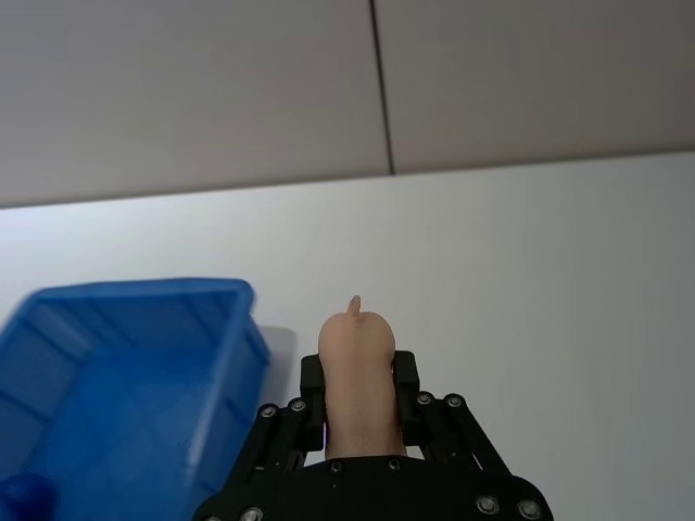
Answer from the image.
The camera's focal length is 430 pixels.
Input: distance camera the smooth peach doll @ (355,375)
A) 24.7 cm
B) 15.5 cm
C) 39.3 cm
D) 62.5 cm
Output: B
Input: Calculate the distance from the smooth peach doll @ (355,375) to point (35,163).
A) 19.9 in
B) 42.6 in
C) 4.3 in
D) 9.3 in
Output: A
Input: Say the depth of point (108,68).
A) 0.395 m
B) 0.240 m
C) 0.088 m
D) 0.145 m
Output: A
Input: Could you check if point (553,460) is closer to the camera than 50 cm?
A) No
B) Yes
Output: B
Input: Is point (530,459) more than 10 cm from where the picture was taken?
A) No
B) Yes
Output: B
